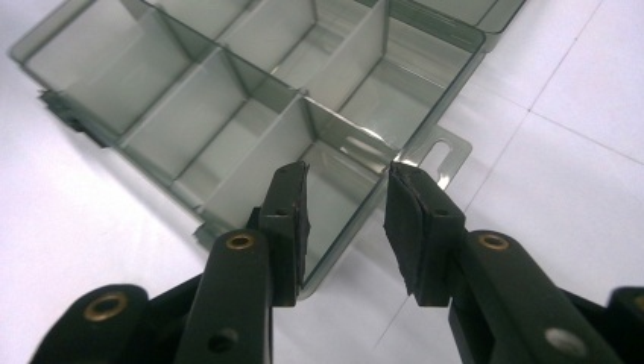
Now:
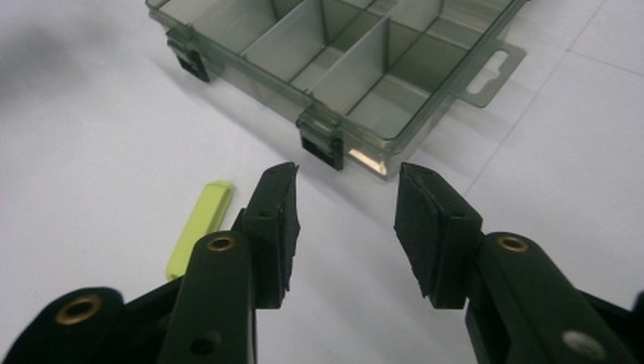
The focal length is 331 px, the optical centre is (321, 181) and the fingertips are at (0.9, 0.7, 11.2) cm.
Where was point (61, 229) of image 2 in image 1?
out of view
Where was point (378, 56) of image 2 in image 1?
[302, 125]
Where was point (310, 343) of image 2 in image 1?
out of view
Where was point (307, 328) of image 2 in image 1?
out of view
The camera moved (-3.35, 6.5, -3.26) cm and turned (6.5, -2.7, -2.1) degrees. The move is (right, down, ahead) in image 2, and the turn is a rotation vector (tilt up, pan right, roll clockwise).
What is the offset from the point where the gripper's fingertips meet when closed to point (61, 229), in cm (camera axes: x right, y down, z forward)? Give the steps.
In image 1: out of view, so can't triangulate
Depth by eye ≈ 19.5 cm
Right of the camera ≈ -15.5 cm
Down from the camera ≈ 2.9 cm
From the fingertips = (right, down, depth) − fingertips = (-15.5, 2.9, 19.5) − (0.9, 0.7, 11.2) = (-16.4, 2.2, 8.3) cm
Is that point where the fingertips would close? no
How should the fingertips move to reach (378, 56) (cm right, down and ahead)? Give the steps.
In image 1: (302, 125)
Lens distortion: small
Corrected for the turn = (302, 125) rotated by (-6.5, 2.7, 2.1) degrees = (319, 163)
Shift in y = 163 − 56 = 107 px
Pixels from centre = 163 − 181 = -18 px
Depth = (focal length × move down − pixels from centre × move ahead) / shift = (331 × 6.5 − (-18) × (-3.26)) / 107 = (2151.5 − 58.68) / 107 = 2092.82 / 107 = 19.6 cm
Right of the camera = (x − centre x) × depth / focal length = (378 − 321) × 19.6 / 331 = 3.4 cm
Down from the camera = (y − centre y) × depth / focal length = (56 − 181) × 19.6 / 331 = -7.4 cm
From the fingertips = (right, down, depth) − fingertips = (3.4, -7.4, 19.6) − (0.9, 0.7, 11.2) = (2.5, -8.1, 8.4) cm
Is that point where the fingertips would close? no
